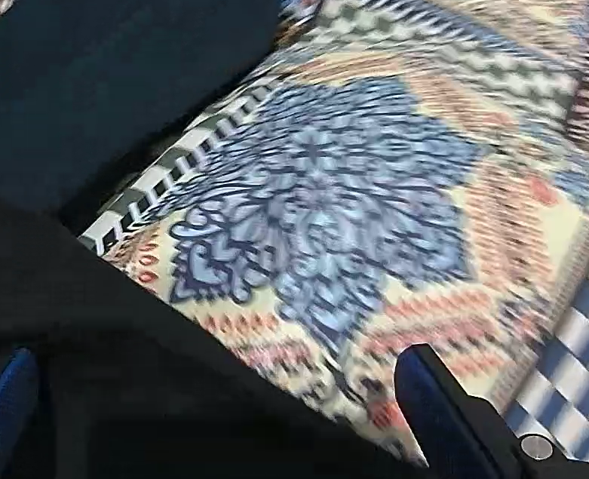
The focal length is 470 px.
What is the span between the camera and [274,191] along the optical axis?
179mm

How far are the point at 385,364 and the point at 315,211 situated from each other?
0.209ft

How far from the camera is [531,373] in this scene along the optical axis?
177 millimetres

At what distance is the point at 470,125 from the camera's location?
208mm

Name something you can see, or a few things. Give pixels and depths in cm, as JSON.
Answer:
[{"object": "pants", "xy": [94, 59], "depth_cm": 26.7}]

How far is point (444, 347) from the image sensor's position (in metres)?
0.173

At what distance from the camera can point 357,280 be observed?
175mm

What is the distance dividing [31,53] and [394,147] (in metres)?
0.246

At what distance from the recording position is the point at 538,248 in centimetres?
18.8

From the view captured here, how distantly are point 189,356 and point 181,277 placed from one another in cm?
3.6

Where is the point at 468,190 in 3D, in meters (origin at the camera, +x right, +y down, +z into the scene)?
(0.076, -0.020, 0.193)

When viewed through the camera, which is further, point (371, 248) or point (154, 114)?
point (154, 114)

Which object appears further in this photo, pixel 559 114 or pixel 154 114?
pixel 559 114

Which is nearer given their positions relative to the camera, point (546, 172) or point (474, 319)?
point (474, 319)

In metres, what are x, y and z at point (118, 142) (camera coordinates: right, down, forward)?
(-0.082, -0.046, 0.206)

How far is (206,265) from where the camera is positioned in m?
0.159

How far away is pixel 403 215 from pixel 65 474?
0.504 feet

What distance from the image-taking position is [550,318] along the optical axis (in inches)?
7.17
